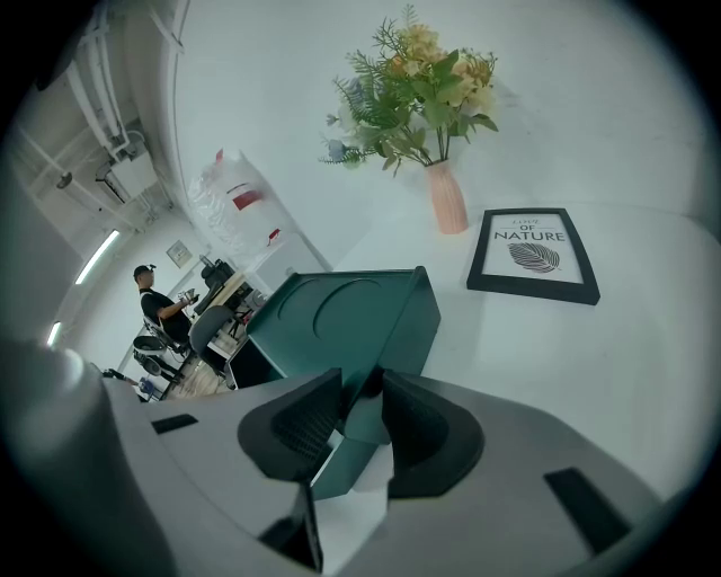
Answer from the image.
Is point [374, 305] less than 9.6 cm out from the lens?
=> Nope.
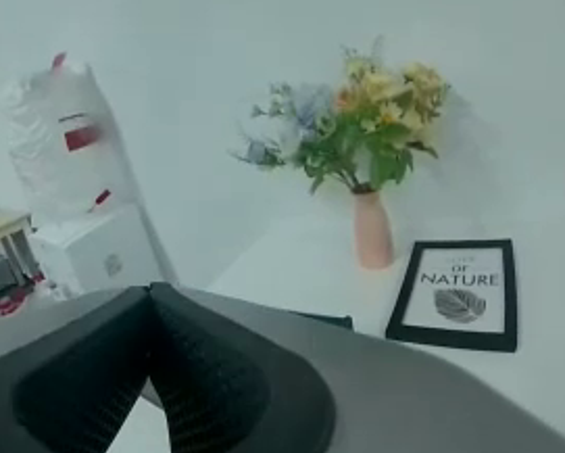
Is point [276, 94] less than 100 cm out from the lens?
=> Yep.
